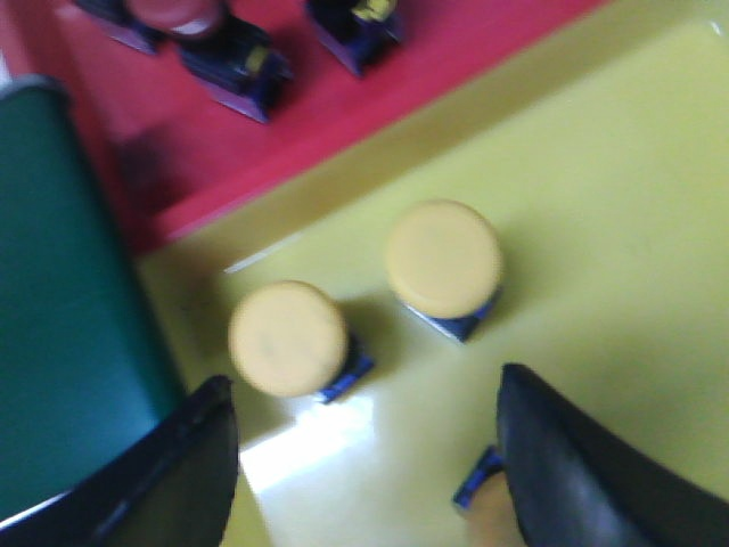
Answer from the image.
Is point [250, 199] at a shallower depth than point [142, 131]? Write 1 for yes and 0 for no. 1
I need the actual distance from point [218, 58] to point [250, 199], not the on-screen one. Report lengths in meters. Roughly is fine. 0.06
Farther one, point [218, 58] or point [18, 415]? point [218, 58]
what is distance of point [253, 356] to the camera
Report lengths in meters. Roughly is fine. 0.18
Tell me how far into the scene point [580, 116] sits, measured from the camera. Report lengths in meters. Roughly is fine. 0.26
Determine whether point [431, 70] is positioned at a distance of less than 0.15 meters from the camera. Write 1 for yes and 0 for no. 0
